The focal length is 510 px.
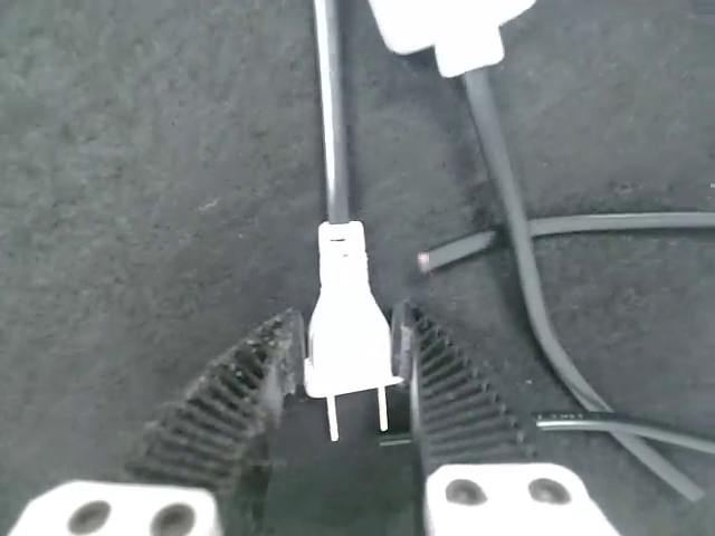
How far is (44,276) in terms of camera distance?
118mm

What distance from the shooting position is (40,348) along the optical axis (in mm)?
122

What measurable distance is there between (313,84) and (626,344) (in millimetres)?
100

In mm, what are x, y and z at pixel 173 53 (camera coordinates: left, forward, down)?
(38, 109, -44)

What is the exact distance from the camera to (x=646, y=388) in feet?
0.43

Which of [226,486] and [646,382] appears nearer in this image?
[226,486]

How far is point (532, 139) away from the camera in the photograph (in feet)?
0.38

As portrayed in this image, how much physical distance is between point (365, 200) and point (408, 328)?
3.1 centimetres

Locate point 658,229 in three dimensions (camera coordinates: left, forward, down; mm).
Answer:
(-74, 123, -8)

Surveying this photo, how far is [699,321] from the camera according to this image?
0.423 feet

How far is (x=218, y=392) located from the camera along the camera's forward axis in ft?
0.32

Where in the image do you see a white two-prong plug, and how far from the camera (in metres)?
[345,335], 0.112 metres

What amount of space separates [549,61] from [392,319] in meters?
0.07

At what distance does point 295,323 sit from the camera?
11.6 cm

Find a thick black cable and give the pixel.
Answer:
(507, 184)

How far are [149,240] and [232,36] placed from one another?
4.9 centimetres

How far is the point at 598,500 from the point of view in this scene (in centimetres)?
14.0

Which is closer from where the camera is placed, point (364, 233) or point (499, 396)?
point (499, 396)
